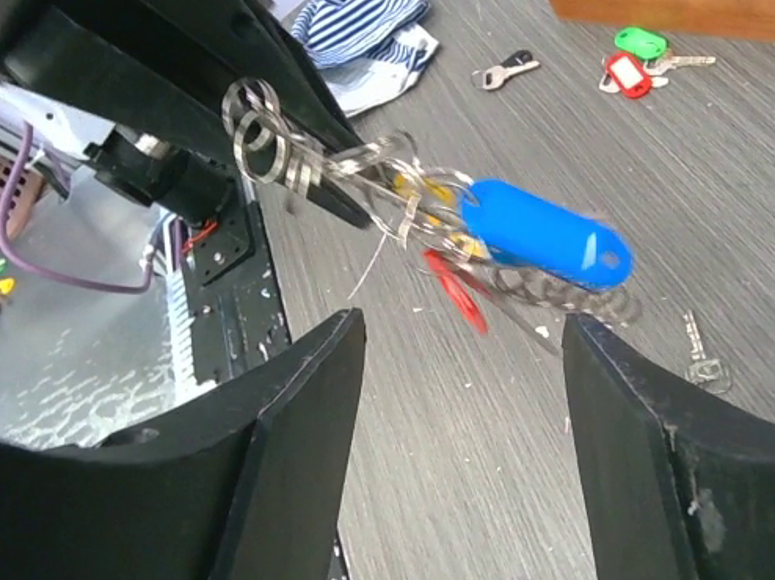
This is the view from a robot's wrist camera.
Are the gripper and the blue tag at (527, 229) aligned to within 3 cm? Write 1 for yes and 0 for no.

1

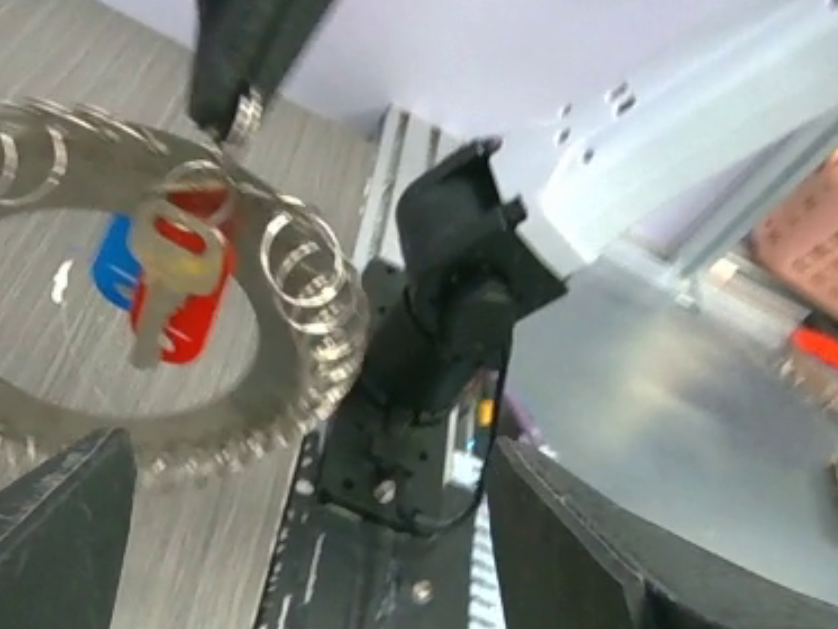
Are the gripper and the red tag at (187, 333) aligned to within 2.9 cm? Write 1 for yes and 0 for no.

0

